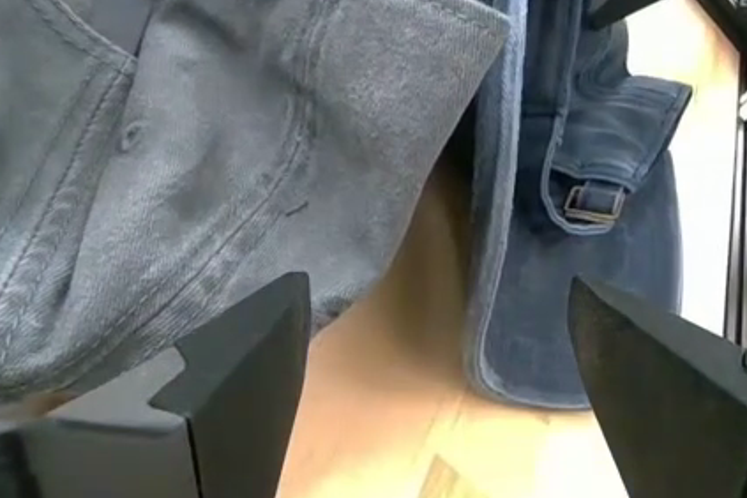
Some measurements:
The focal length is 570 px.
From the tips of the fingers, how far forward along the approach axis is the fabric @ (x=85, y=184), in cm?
3.1 cm
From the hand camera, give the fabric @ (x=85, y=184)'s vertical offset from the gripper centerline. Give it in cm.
up: 1.4 cm
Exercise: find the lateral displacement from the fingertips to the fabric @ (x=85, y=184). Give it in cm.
left: 8.4 cm
